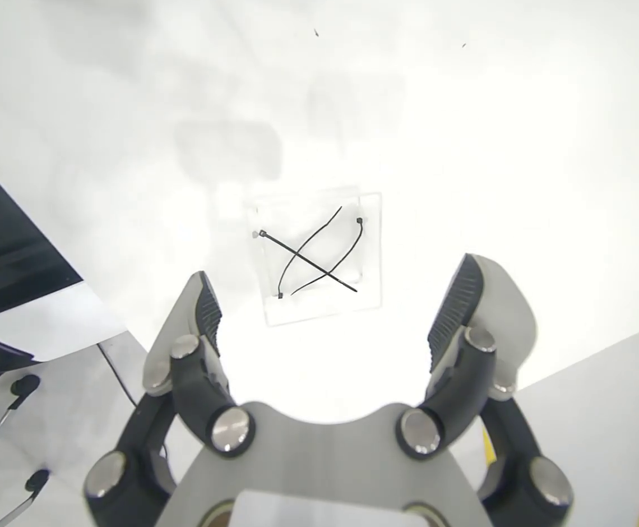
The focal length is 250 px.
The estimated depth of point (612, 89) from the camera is 20.2 cm.
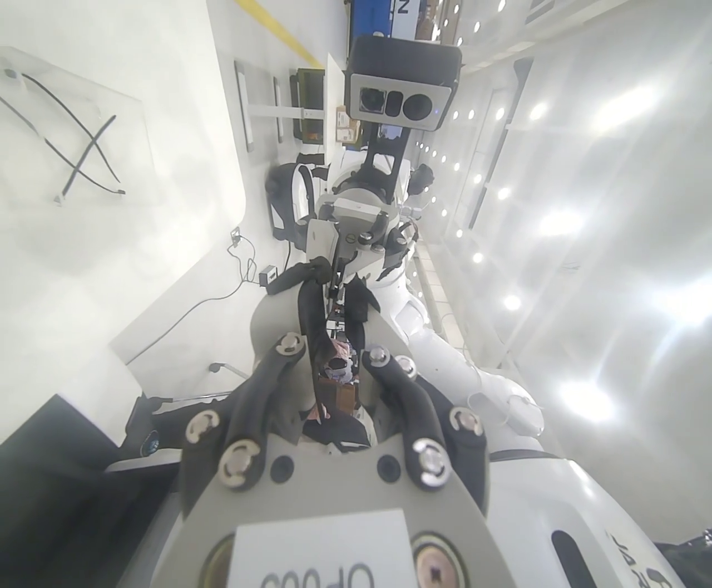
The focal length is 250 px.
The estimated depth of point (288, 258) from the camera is 287.9 cm.
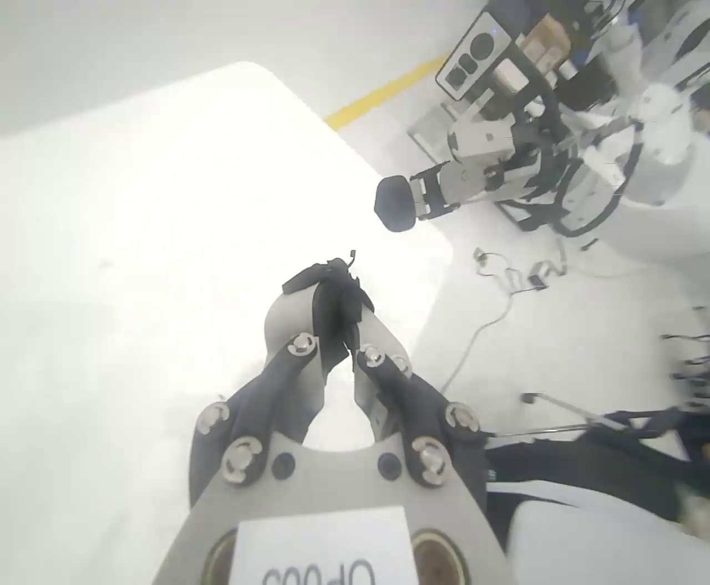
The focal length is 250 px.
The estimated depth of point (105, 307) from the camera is 27.6 cm.
